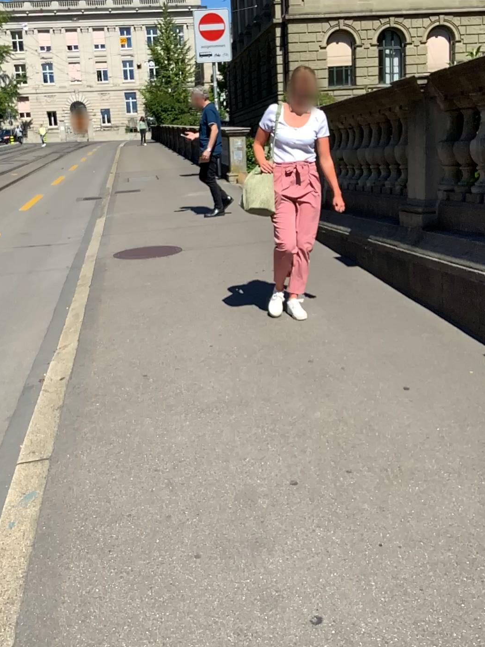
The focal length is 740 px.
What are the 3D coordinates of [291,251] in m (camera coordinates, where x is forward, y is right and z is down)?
(4.93, 0.33, -0.48)

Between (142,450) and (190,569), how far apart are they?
0.92m

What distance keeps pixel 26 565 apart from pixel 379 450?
1.42 metres

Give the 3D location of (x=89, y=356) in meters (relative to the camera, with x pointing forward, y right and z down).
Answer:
(4.48, -0.92, 0.20)

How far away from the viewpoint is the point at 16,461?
10.6 feet

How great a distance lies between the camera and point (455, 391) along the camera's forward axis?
3.60 m

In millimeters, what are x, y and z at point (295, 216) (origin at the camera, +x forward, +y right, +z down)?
(4853, 345, -698)

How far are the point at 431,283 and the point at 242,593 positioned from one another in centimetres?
311

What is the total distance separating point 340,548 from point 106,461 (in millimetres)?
1150

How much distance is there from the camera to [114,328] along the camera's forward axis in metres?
4.97

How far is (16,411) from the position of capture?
369 centimetres

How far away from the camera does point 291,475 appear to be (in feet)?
9.56

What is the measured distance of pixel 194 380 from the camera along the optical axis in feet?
13.1

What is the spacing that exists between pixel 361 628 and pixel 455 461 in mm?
1047

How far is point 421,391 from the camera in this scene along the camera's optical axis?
363 centimetres

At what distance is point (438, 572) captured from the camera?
2269 mm

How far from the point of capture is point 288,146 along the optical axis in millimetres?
4811

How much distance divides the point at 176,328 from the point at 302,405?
156 cm
